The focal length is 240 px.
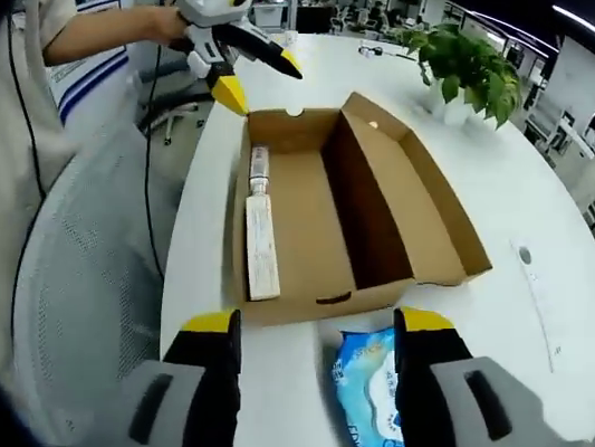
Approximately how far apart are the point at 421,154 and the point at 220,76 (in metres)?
0.35

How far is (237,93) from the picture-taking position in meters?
0.19

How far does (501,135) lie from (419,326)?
0.87 metres

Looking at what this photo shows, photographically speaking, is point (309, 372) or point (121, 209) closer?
point (309, 372)

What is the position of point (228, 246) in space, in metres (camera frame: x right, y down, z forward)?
(-0.091, 0.031, 0.300)

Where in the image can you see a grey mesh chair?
(80,279)

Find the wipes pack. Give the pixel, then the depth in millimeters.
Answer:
(371, 391), 165 millimeters

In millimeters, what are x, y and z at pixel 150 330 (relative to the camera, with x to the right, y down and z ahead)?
(-200, 145, 248)

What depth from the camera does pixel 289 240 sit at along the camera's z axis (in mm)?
304

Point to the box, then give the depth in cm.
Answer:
[337, 207], 33.7 cm

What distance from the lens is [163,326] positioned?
0.23m

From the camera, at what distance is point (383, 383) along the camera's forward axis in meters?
0.17

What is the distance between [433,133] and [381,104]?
0.17m

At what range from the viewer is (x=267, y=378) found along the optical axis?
0.687 feet

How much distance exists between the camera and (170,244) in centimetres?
29.9

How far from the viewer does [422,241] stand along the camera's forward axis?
0.751 feet

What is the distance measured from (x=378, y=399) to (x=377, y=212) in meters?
0.20

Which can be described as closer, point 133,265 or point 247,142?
point 133,265

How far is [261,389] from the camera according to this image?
0.661 ft

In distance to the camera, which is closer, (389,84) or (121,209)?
(121,209)
